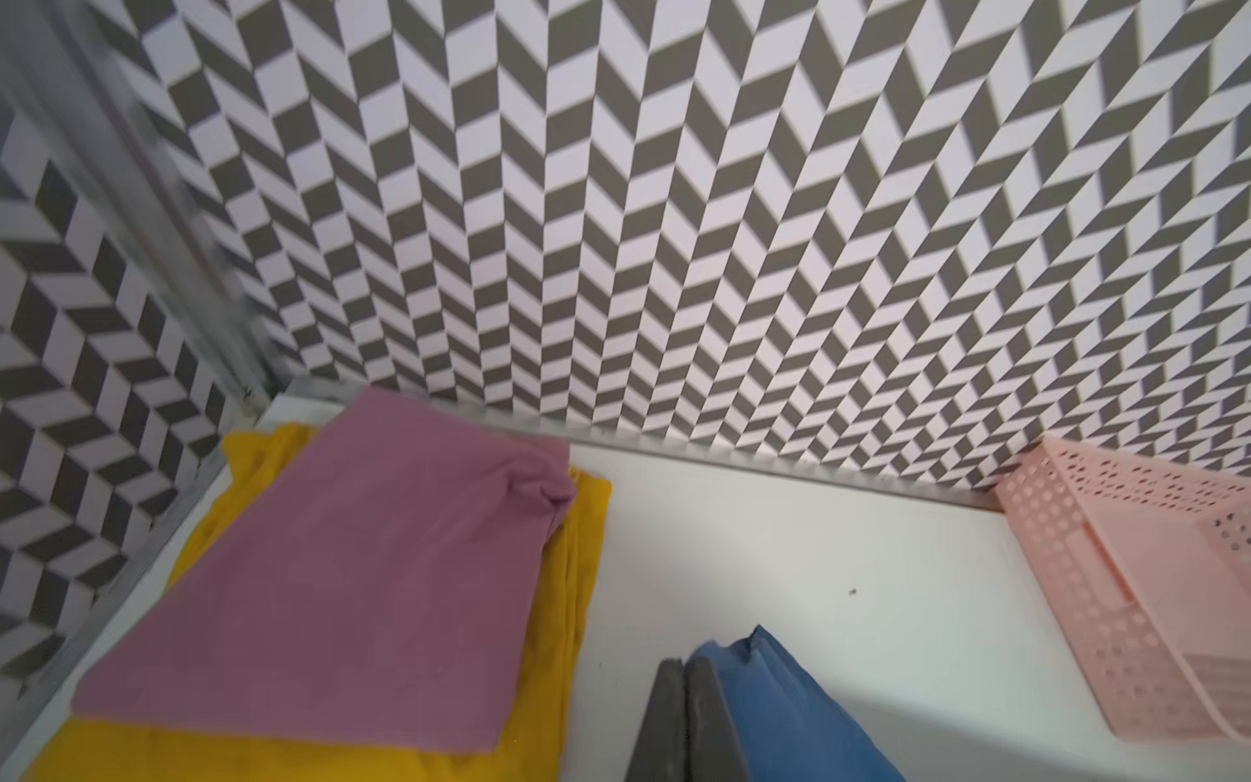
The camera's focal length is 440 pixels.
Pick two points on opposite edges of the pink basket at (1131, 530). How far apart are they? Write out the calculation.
True size ~ 25.3 cm
Edges: (1123, 453), (1123, 738)
Size in pixels = 738 - 453 = 285 px
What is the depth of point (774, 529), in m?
0.41
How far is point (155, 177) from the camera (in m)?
0.26
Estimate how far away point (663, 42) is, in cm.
22.0
